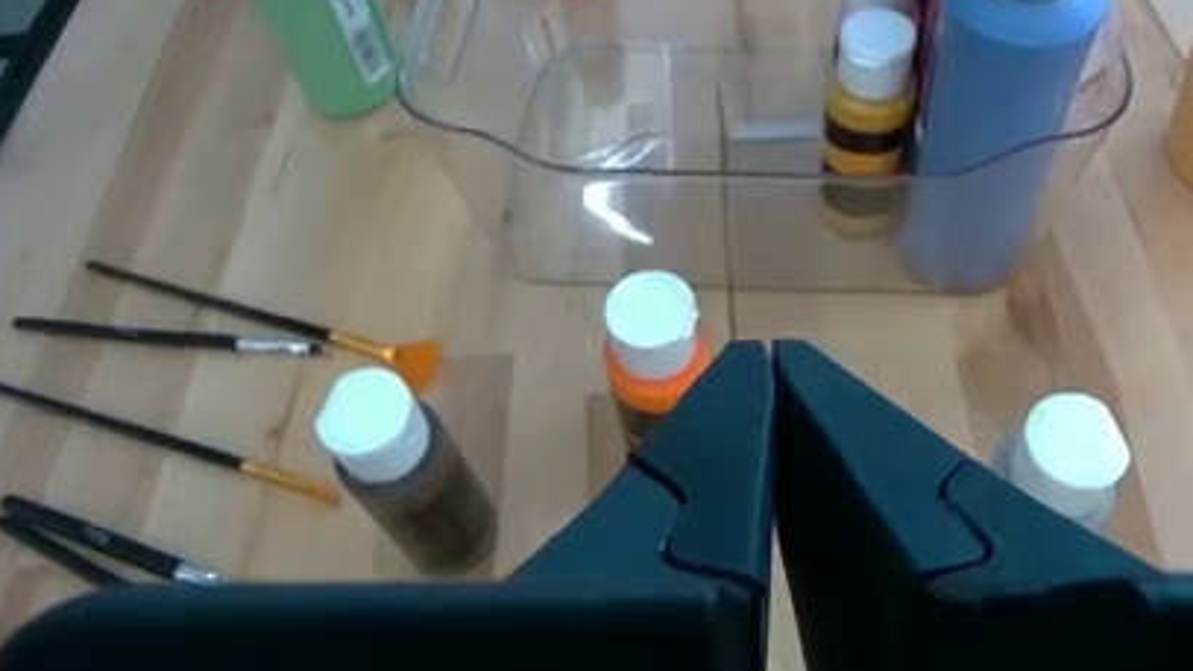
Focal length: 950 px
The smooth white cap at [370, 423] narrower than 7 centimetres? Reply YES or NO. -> YES
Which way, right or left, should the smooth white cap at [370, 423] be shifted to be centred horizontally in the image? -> right
